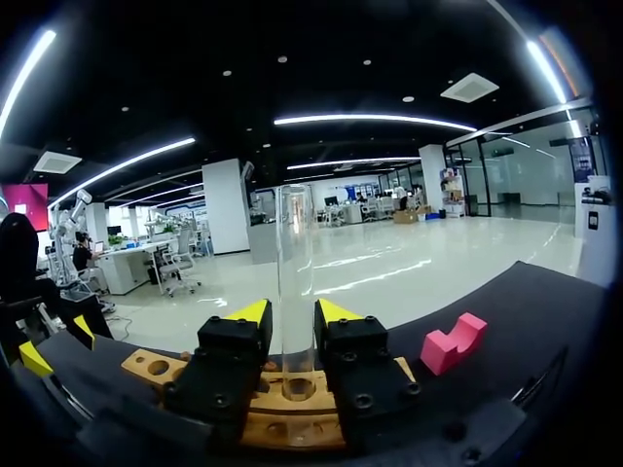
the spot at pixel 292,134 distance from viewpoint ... 172.2 inches
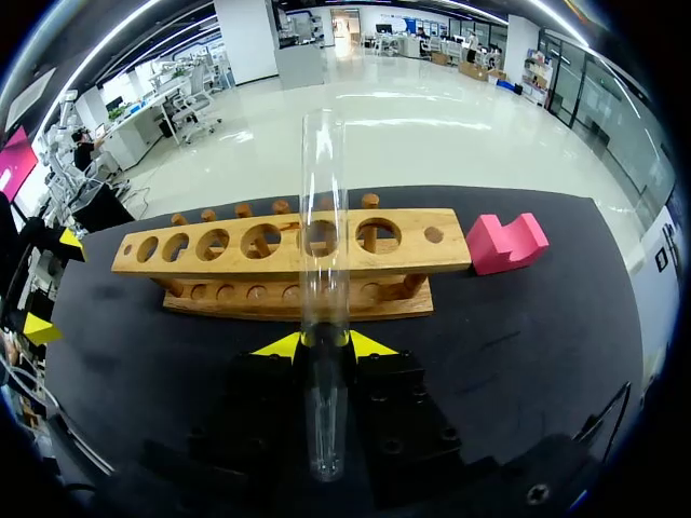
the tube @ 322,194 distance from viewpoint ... 3.9 inches
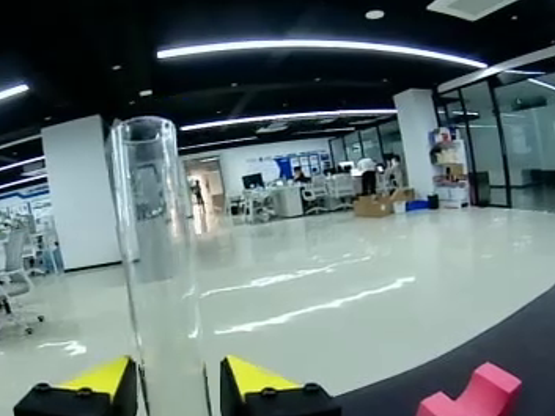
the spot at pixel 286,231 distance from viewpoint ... 215.3 inches
